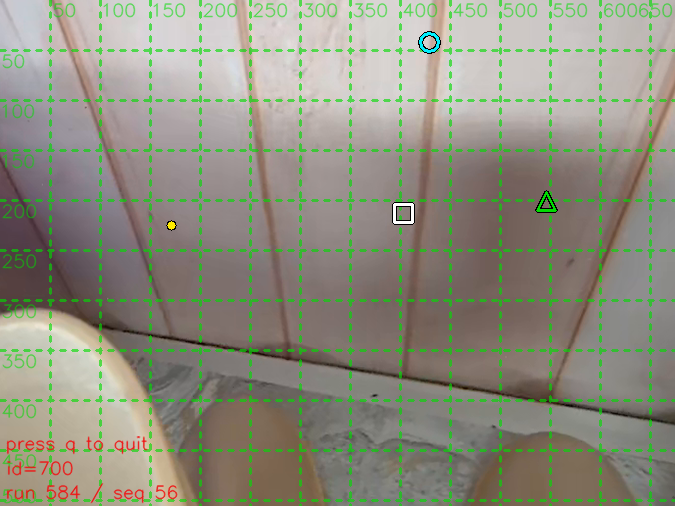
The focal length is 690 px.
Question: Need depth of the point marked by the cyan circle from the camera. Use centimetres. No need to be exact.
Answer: 27 cm.

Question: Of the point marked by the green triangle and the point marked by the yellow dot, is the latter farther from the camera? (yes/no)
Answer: Yes.

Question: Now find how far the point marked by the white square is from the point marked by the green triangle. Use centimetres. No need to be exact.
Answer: 6 cm.

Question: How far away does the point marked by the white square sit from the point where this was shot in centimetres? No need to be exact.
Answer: 34 cm.

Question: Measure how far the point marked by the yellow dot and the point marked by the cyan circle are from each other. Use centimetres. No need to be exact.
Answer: 18 cm.

